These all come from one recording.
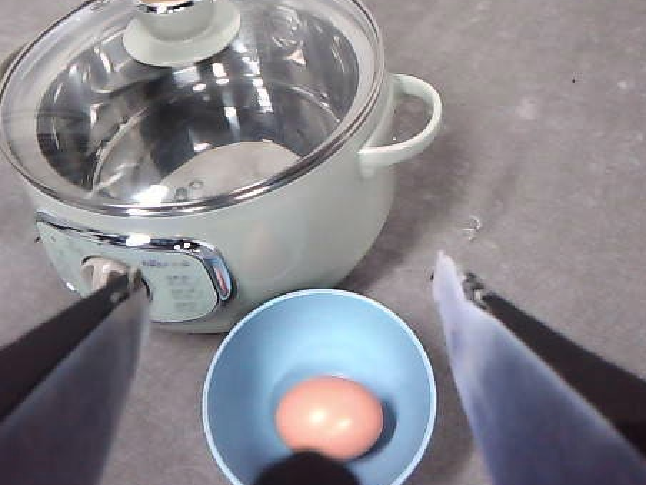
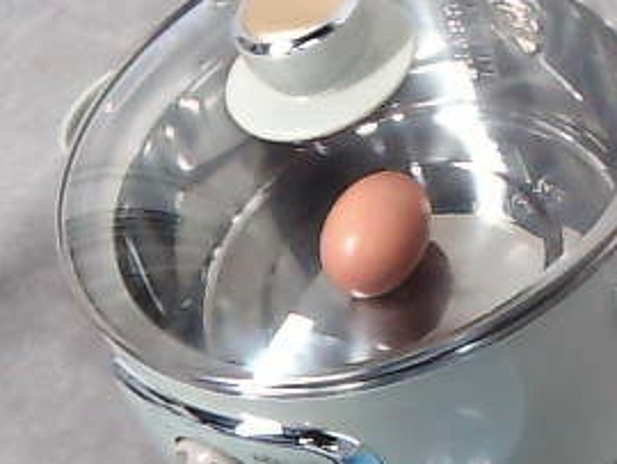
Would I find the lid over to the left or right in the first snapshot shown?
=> left
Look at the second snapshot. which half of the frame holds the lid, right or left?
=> right
